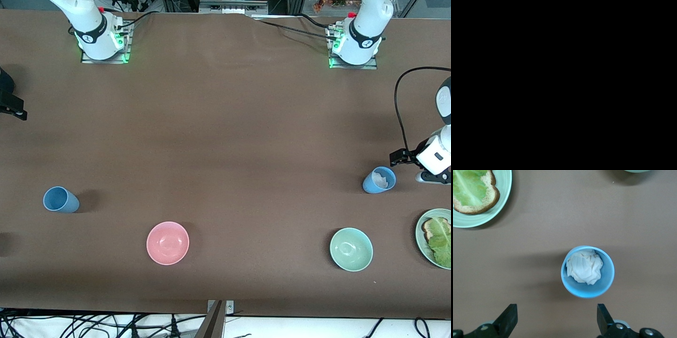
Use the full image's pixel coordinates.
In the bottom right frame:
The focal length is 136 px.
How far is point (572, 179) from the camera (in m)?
0.27
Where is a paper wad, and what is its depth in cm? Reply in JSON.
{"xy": [584, 267], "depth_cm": 24.6}
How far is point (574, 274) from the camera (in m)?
0.25
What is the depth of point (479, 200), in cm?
22.4
